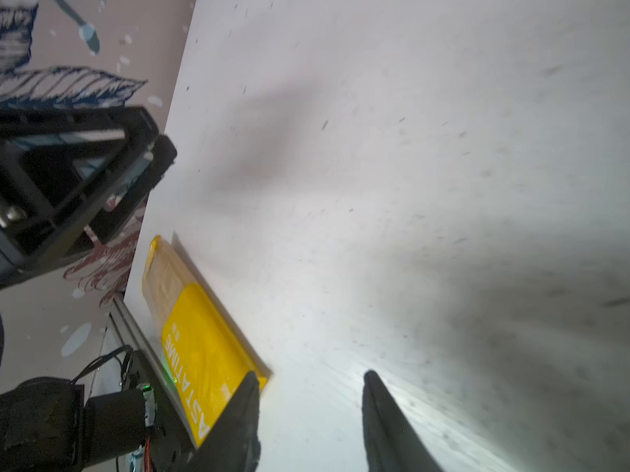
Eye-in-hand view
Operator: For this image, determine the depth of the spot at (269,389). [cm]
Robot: Close to 20.8cm.
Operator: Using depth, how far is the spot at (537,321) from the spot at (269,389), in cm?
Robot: It comes to 17.8cm.
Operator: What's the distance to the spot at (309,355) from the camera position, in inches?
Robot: Its depth is about 7.4in.
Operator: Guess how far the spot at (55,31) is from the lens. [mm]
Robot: The depth is 430mm.
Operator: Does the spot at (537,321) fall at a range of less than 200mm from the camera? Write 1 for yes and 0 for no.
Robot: 1
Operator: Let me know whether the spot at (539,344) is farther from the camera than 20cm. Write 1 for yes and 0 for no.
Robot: 0
